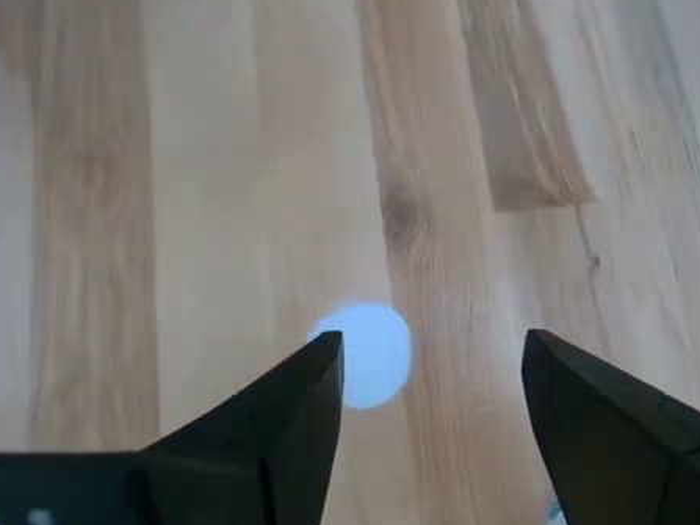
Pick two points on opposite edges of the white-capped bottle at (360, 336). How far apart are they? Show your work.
Real size ≈ 2.6 cm
Edge pixels: (342, 304), (394, 395)
Apparent size = √((394 - 342)² + (395 - 304)²) = 105 px
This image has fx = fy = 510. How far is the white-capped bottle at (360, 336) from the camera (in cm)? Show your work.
Distance = focal length × real size / apparent size = 510 × 2.6 / 105 = 12.6 cm
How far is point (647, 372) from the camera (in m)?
0.186
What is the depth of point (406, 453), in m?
0.180
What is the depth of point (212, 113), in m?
0.205
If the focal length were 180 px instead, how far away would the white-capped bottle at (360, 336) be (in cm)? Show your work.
Distance = focal length × real size / apparent size = 180 × 2.6 / 105 = 4.5 cm
